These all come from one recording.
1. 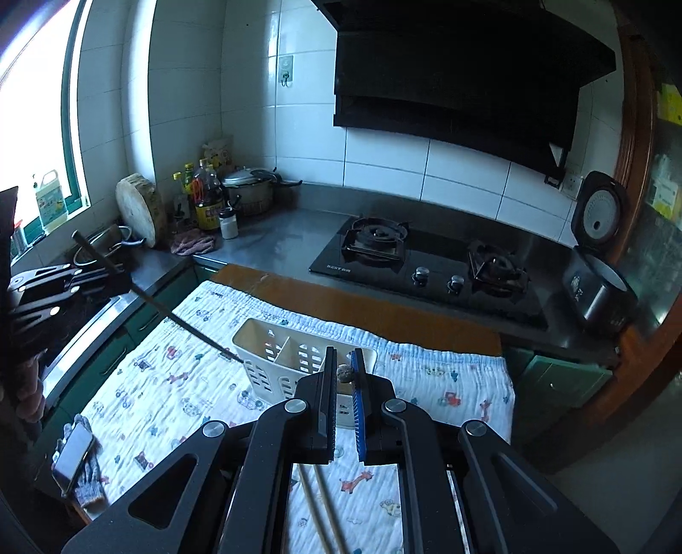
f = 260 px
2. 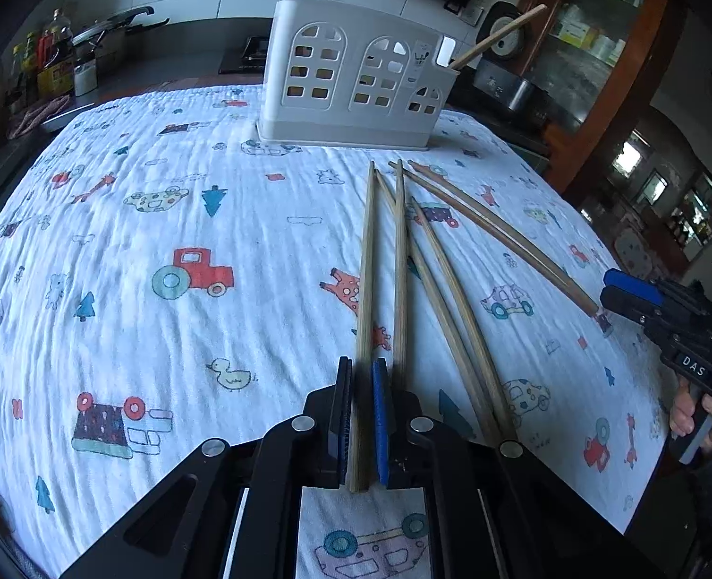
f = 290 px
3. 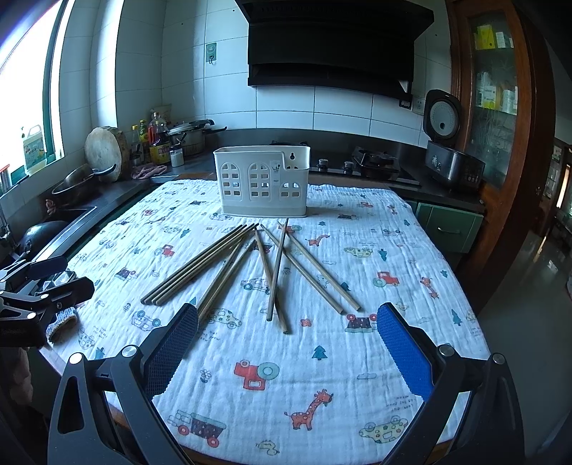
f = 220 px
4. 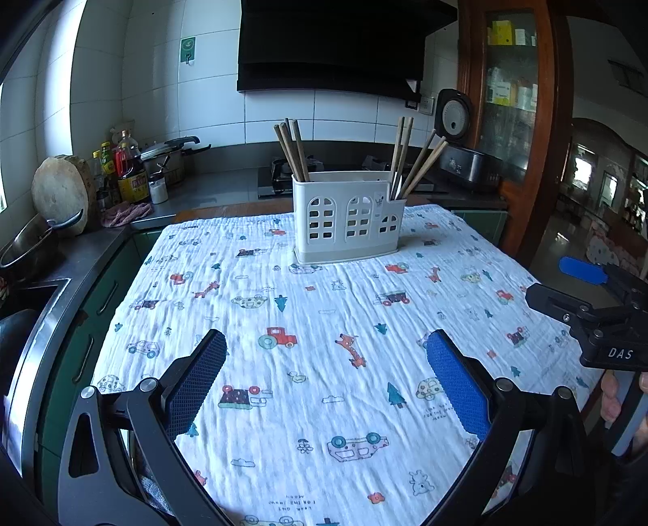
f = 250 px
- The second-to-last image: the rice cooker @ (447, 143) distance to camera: 88.1 centimetres.
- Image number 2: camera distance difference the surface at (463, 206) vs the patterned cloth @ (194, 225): 8.0 centimetres.
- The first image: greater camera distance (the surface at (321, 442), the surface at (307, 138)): The surface at (307, 138).
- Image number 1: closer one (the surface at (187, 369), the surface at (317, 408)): The surface at (317, 408).
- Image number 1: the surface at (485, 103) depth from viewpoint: 60.3 centimetres.
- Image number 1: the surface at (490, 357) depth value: 49.7 centimetres.
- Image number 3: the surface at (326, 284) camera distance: 30.6 centimetres.
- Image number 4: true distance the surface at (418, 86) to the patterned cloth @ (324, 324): 129.2 centimetres.
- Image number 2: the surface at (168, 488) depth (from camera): 4.5 centimetres.
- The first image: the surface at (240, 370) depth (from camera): 45.8 centimetres.
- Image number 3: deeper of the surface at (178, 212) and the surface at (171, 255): The surface at (178, 212).
